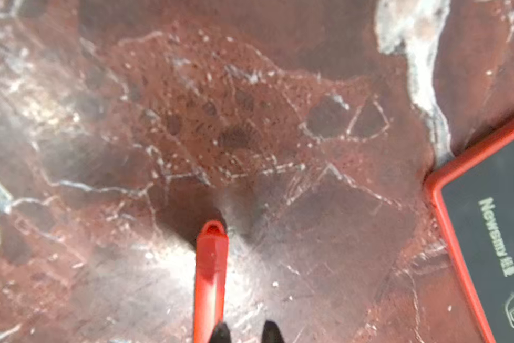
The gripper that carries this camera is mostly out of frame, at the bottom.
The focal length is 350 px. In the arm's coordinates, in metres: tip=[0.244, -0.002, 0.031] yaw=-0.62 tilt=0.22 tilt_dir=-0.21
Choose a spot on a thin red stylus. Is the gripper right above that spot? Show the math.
Thin red stylus: at (212, 241)
Going straight down, the gripper lands at: (232, 282)
Offset right in the image ≈ -0.007 m
Offset up in the image ≈ 0.021 m
Image right, in the arm's axes = (cos(yaw), sin(yaw)) = (cos(-0.62), sin(-0.62)) = (0.814, -0.581)
Image up, in the arm's axes = (-sin(yaw), cos(yaw)) = (0.581, 0.814)
Move = offset right * image right + offset up * image up = -0.007 * (0.814, -0.581) + 0.021 * (0.581, 0.814) = (0.007, 0.021) m
New position = tip + move = (0.244, -0.002) + (0.007, 0.021) = (0.251, 0.019) m
Distance to move = sqrt(0.007^2 + 0.021^2) = 0.022 m
Lined up (within 0.02 m)? 0.022 >= 0.02, so no
